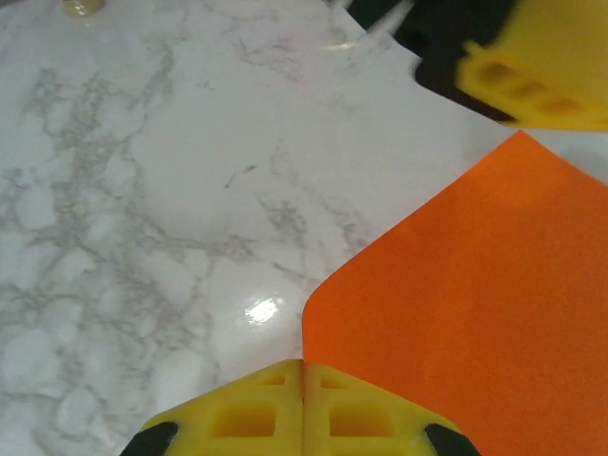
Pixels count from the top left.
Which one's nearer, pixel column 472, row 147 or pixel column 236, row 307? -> pixel column 236, row 307
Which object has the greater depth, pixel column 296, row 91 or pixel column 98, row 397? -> pixel column 296, row 91
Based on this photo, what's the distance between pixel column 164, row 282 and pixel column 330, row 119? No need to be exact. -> 13 cm
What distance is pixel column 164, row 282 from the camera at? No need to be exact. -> 19 cm
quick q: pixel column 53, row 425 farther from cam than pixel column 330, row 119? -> no
